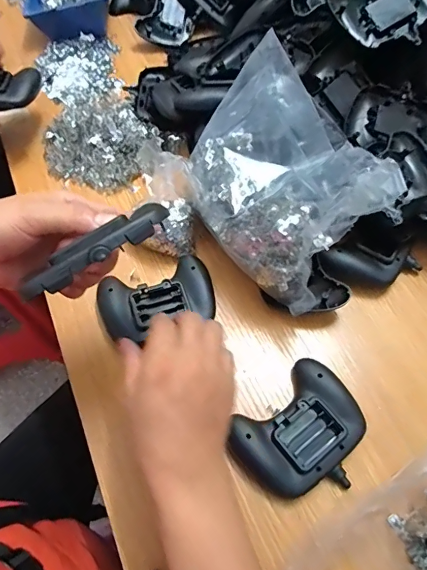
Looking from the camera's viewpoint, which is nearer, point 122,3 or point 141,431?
point 141,431

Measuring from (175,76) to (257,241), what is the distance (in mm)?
303

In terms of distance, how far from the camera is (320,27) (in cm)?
52.7

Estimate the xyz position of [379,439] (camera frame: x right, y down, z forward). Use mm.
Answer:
(151, 142, 377)

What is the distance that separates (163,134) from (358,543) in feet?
1.67

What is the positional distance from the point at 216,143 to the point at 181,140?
0.486 ft

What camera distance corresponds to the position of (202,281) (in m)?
0.45

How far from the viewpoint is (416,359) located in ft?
1.40

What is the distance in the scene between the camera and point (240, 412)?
383 mm

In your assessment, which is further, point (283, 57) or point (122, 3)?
point (122, 3)

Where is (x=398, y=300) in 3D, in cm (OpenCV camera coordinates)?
(20.2, 1.8, 46.2)

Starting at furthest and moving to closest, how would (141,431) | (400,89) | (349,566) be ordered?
(400,89) > (349,566) > (141,431)

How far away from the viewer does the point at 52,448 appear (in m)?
0.57

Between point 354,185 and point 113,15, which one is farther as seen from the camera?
point 113,15

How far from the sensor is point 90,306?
44.2 cm

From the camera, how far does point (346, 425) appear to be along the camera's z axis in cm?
36.9

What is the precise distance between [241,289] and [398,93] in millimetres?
300

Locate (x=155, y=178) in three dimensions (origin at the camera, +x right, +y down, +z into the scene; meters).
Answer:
(-0.065, -0.115, 0.448)

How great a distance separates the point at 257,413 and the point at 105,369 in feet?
0.53

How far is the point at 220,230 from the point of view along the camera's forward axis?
42.7 centimetres

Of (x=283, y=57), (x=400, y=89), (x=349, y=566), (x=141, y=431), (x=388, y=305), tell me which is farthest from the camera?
(x=400, y=89)

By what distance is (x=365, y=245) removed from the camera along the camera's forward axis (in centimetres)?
46.2

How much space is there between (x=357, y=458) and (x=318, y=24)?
1.639ft
